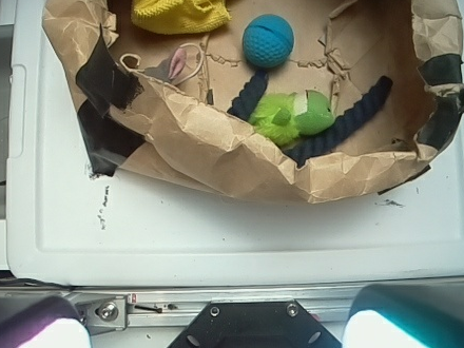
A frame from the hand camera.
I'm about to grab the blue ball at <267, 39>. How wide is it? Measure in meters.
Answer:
0.040
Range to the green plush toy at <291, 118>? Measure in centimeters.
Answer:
26.3
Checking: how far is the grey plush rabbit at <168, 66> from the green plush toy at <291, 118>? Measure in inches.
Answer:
4.3
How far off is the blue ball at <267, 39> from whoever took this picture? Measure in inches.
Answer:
10.4
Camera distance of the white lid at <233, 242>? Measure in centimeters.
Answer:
28.5
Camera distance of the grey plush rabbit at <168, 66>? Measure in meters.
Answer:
0.285
